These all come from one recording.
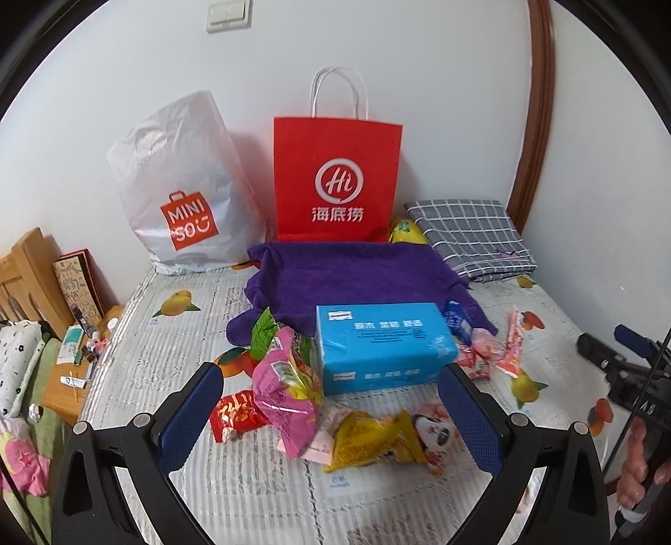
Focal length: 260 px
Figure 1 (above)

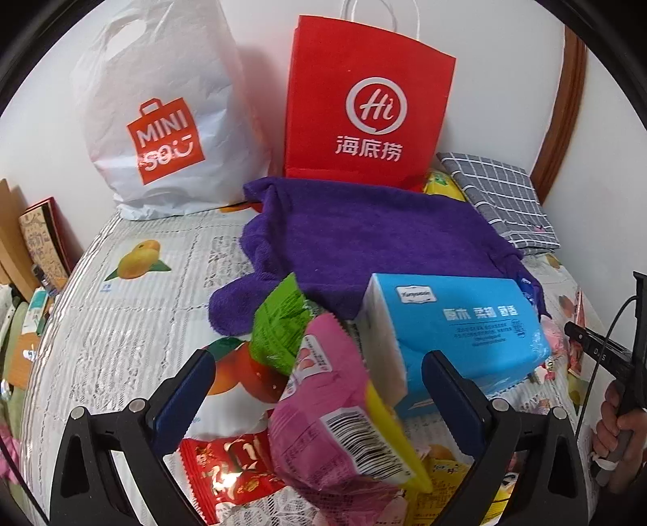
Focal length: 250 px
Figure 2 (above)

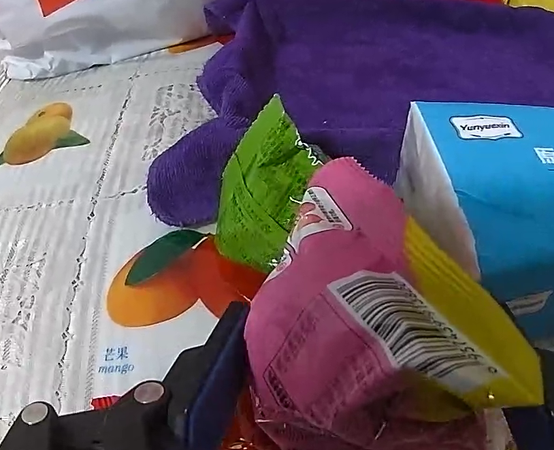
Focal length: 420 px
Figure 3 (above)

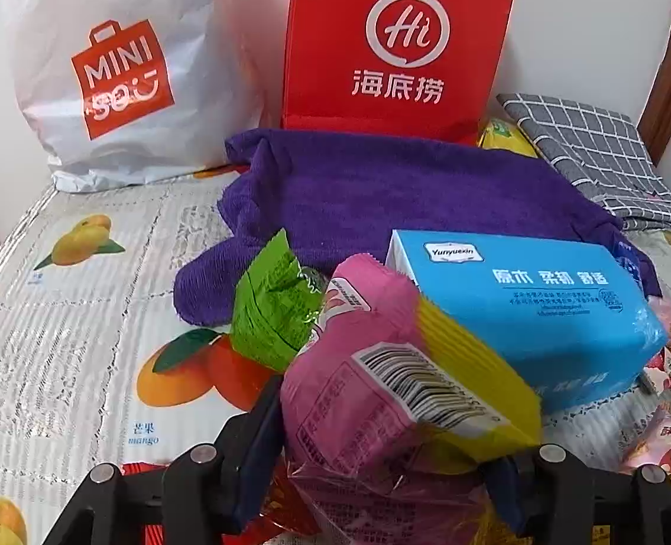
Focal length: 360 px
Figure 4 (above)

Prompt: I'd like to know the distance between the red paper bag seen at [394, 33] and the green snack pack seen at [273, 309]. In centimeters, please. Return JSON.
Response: {"estimate_cm": 29.6}

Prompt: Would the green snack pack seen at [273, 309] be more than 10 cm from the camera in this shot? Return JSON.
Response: {"estimate": true}

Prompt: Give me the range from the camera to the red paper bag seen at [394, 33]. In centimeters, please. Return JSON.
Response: {"estimate_cm": 29.4}

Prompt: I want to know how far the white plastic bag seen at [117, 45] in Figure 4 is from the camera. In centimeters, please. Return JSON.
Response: {"estimate_cm": 22.4}

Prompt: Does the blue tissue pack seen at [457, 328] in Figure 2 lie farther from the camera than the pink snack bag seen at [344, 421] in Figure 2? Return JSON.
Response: {"estimate": true}

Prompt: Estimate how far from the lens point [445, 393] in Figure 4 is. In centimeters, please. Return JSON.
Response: {"estimate_cm": 7.2}

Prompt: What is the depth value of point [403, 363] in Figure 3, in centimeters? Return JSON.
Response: {"estimate_cm": 7.0}

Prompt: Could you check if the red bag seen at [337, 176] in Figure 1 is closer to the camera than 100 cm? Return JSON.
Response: {"estimate": true}

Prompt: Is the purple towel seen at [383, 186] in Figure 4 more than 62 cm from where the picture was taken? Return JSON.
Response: {"estimate": false}

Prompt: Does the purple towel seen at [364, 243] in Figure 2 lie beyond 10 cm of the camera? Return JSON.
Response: {"estimate": true}

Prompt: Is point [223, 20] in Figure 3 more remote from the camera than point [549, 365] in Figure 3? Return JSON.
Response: {"estimate": true}

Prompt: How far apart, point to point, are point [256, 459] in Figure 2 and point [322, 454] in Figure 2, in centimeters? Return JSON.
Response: {"estimate_cm": 5.2}

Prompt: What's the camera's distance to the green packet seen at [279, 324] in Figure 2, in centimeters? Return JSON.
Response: {"estimate_cm": 14.0}

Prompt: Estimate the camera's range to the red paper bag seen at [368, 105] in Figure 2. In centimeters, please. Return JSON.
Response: {"estimate_cm": 25.9}

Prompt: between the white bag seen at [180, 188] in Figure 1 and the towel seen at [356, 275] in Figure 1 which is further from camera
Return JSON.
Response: {"estimate": "towel"}

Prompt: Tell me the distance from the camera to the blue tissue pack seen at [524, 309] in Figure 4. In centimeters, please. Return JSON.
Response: {"estimate_cm": 14.0}

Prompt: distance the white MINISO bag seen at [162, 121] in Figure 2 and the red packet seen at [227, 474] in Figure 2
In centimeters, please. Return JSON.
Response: {"estimate_cm": 32.8}

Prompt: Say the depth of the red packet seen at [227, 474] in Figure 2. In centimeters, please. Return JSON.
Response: {"estimate_cm": 9.4}

